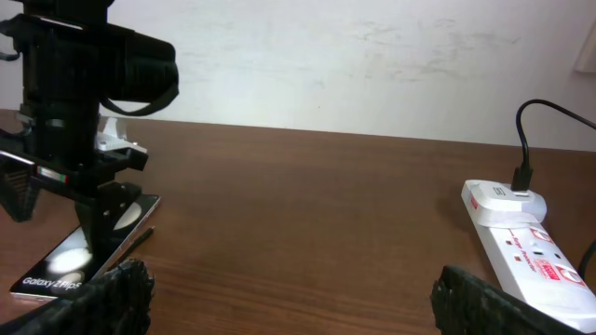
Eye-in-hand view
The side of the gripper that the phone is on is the left.
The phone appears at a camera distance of 0.311 m.
